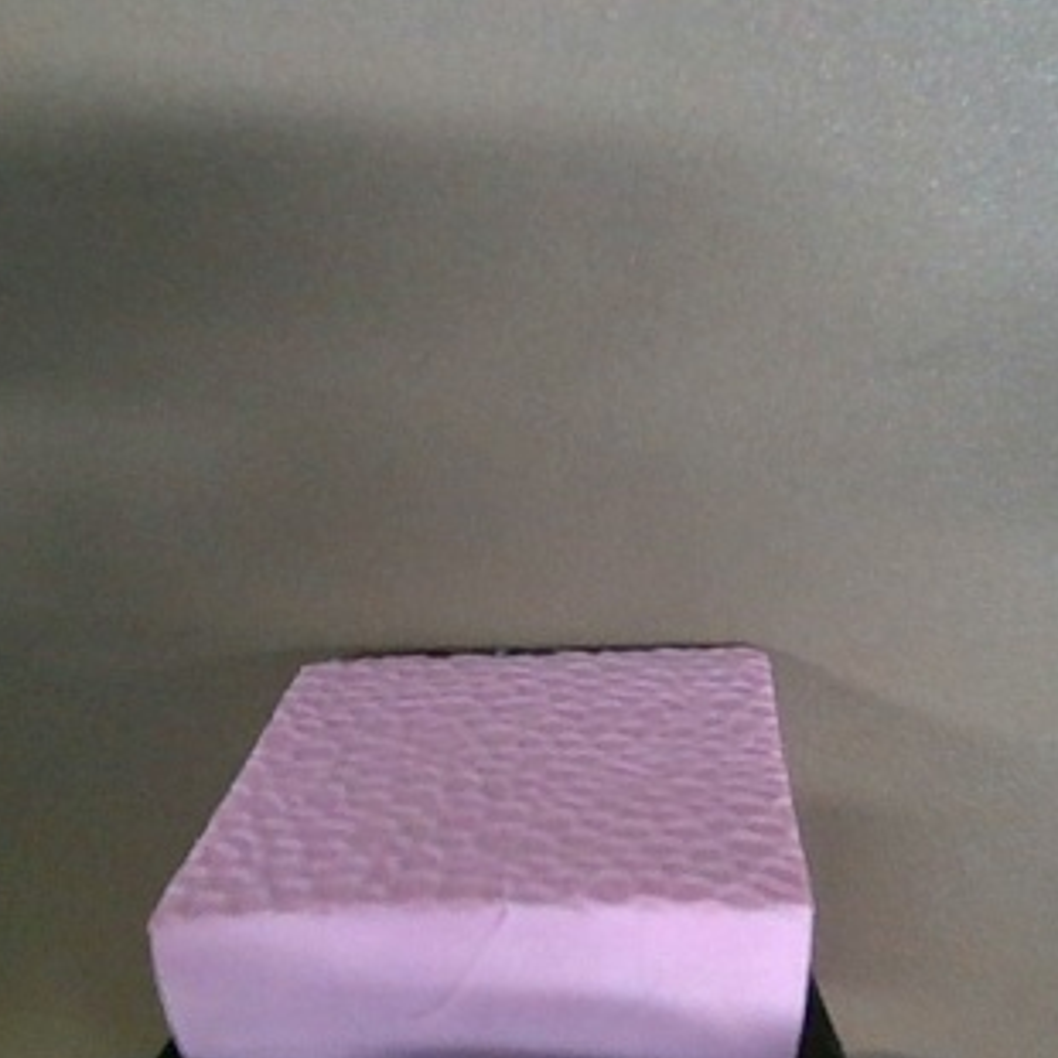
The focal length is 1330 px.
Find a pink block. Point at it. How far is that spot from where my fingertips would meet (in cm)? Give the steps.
Where the fingertips would meet: pixel (521, 974), depth ≈ 16.4 cm
Pink block: pixel (482, 933), depth ≈ 11.2 cm
Forward = object depth - fingertip depth = 11.2 - 16.4 = -5.2 cm
Right of the fingertips ≈ 0.0 cm
Down from the fingertips ≈ -2.2 cm
Total distance = √(forward² + right² + down²) = √((-5.2)² + 0.0² + (-2.2)²) = 5.6 cm
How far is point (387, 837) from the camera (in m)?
0.123
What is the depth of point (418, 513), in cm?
17.1
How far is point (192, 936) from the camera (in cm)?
11.4
